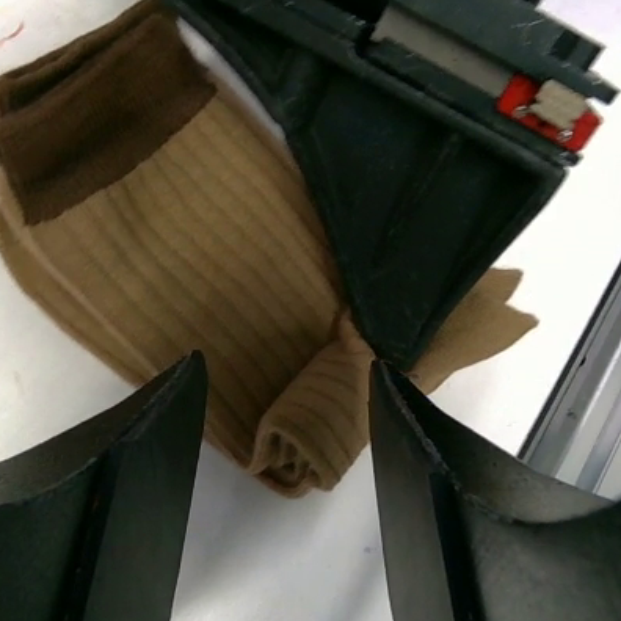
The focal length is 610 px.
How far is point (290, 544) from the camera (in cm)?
18.5
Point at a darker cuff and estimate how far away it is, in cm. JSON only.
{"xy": [85, 130], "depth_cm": 16.4}
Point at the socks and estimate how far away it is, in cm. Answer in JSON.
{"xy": [171, 248], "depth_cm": 17.3}
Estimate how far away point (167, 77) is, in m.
0.173
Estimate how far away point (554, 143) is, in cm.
12.1
